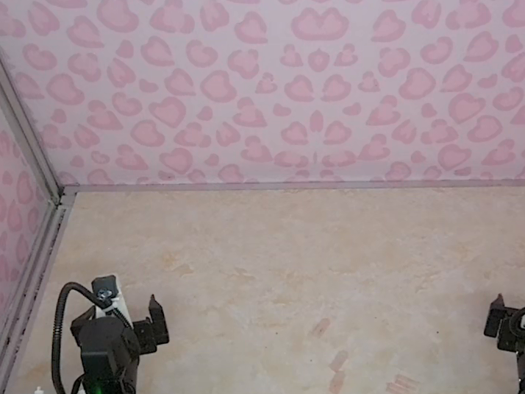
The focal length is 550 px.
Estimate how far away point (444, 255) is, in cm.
111.2
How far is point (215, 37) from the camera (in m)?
1.001
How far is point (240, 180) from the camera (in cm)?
126.1
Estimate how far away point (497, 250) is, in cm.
112.4
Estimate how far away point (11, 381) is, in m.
0.968
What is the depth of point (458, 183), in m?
1.256
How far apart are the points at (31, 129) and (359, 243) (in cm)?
71.3
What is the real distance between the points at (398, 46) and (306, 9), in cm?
18.5
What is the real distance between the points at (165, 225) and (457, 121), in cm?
65.5
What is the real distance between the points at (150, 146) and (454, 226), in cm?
67.0
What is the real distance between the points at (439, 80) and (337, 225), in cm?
35.1
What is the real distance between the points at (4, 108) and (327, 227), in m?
0.678
